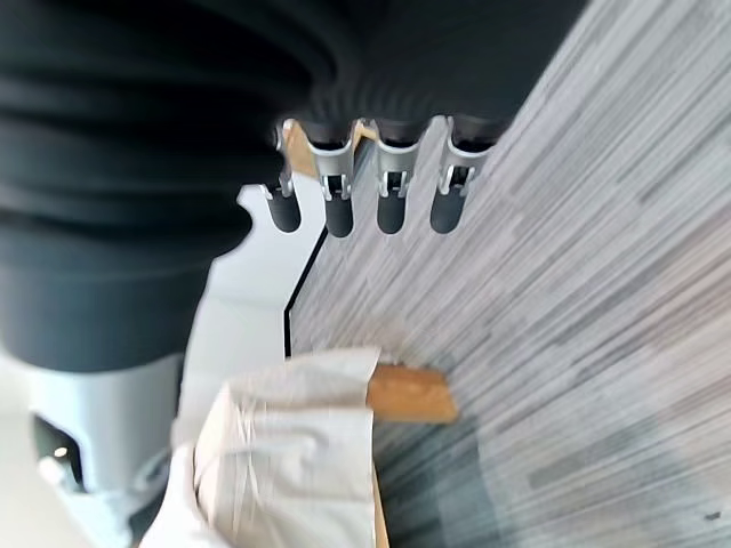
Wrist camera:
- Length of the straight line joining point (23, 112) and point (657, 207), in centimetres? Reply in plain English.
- From point (23, 112) to point (657, 207) it is 73.2 cm.
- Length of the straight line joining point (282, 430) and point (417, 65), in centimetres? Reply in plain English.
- From point (282, 430) to point (417, 65) it is 71.0 cm.
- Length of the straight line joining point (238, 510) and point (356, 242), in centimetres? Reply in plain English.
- From point (238, 510) to point (356, 242) it is 100.4 cm.
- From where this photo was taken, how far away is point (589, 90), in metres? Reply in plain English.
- The z-distance from the camera to point (589, 90) is 0.674 m.
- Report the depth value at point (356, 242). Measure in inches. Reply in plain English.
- Point (356, 242) is at a depth of 55.3 in.
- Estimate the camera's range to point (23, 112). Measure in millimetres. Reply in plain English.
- From the lens, point (23, 112) is about 49 mm away.
